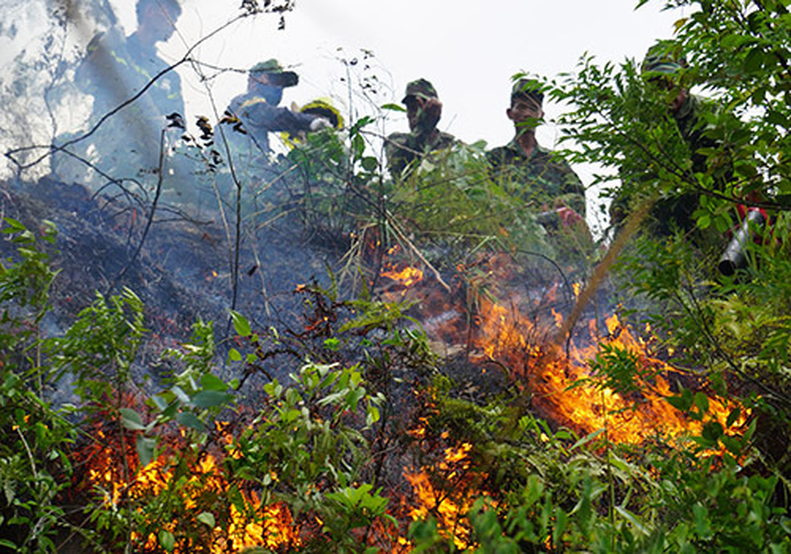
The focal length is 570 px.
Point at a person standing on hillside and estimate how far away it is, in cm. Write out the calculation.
Position in the image: (537, 163)
Endpoints: (511, 89), (563, 223)
Span in pixels = sqrt((563 - 511)^2 + (223 - 89)^2) = 144 px
Actual span ≈ 71.7 cm
Distance from the camera = focal length * actual span / span in pixels = 570 * 71.7 / 144 = 283.8 cm
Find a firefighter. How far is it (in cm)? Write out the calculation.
Position in the image: (269, 108)
Endpoints: (247, 75), (298, 133)
Span in pixels = sqrt((298 - 247)^2 + (133 - 75)^2) = 77 px
Actual span ≈ 46.7 cm
Distance from the camera = focal length * actual span / span in pixels = 570 * 46.7 / 77 = 345.7 cm
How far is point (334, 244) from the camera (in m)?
2.262
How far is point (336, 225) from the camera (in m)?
2.336
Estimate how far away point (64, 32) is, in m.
2.570
